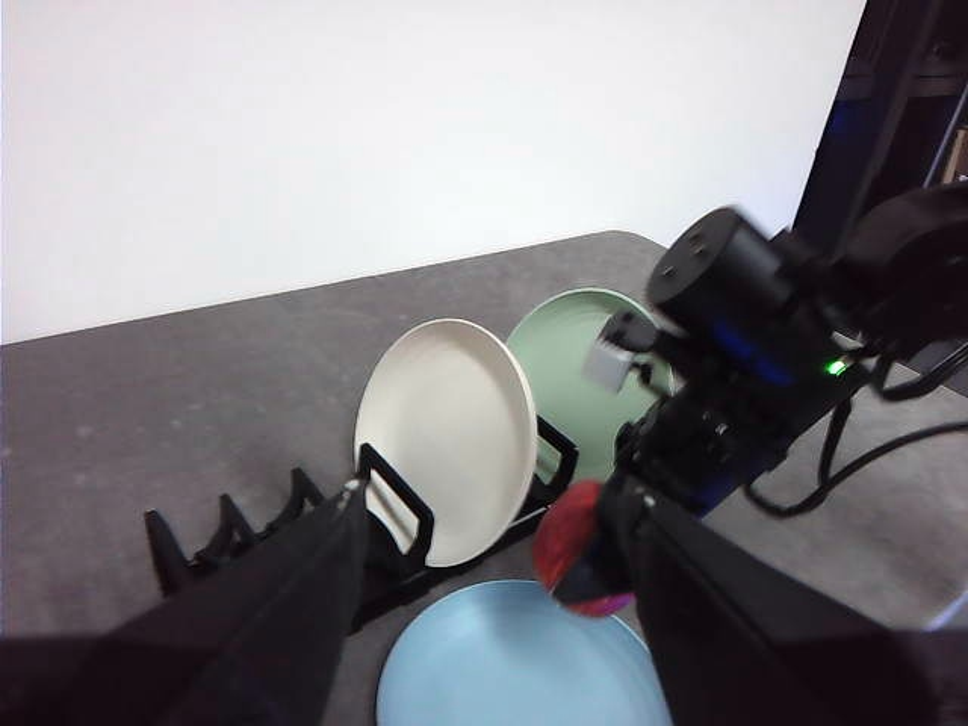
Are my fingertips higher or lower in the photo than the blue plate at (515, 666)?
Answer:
higher
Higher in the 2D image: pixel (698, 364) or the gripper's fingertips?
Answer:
pixel (698, 364)
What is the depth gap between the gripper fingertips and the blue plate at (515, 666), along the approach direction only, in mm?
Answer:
281 millimeters
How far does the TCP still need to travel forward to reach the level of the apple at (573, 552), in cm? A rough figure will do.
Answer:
22 centimeters
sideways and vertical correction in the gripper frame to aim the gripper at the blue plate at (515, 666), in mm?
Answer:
right: 13 millimeters, down: 304 millimeters
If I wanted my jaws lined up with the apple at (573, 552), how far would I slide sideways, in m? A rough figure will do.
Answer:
right: 0.04 meters
